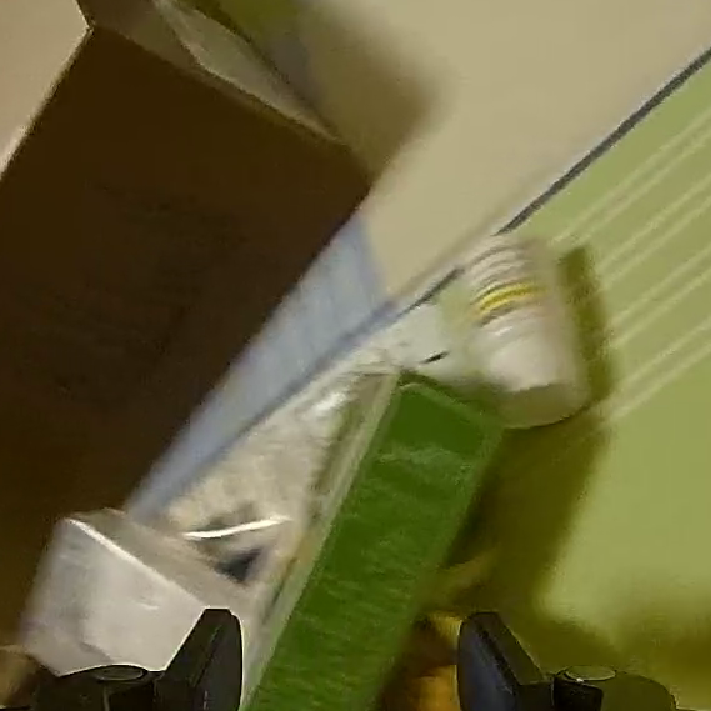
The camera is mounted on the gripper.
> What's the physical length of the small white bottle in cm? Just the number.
5.3
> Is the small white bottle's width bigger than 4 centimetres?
no
